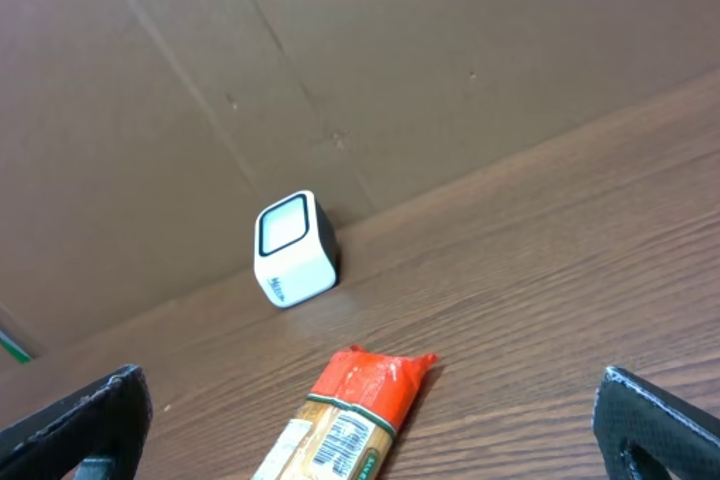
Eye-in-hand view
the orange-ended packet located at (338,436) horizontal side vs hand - Left
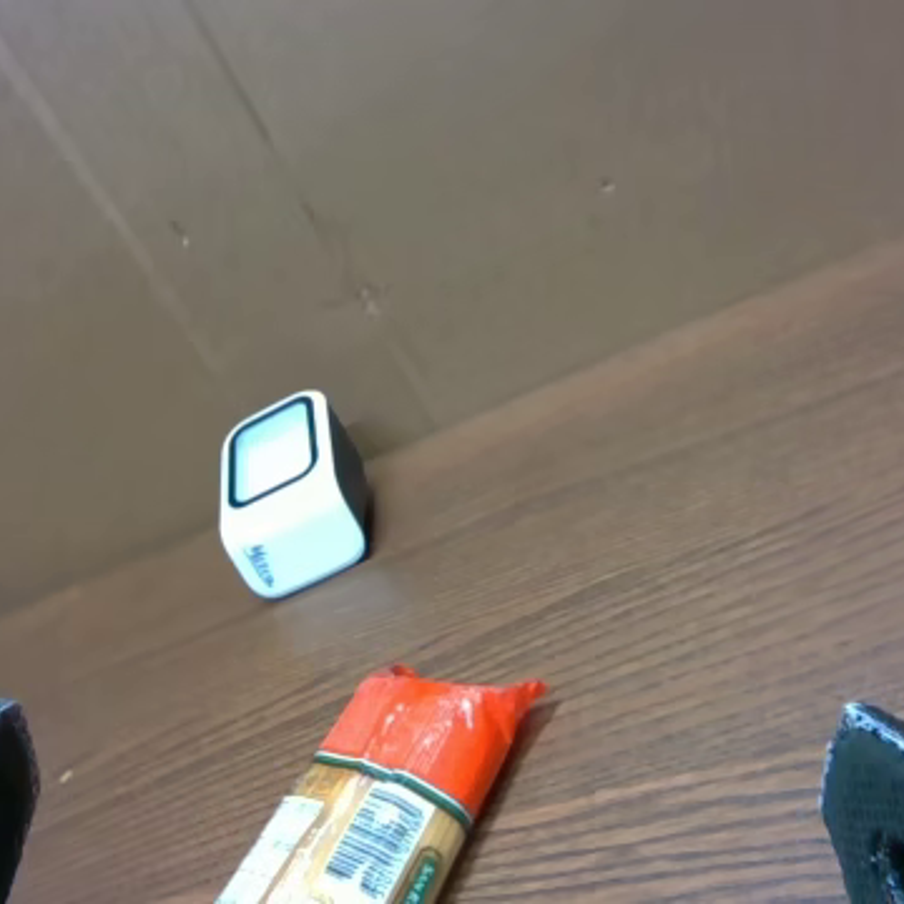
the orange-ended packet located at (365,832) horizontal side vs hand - Left
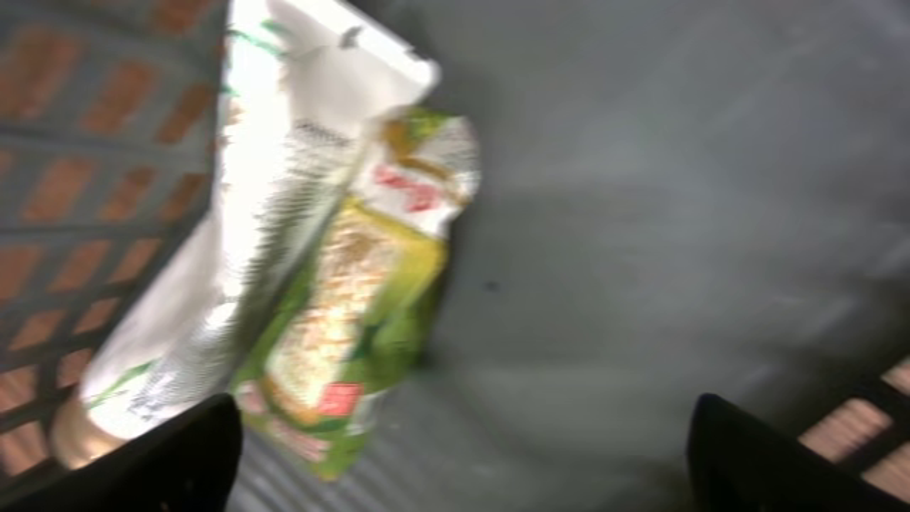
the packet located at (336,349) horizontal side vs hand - Left
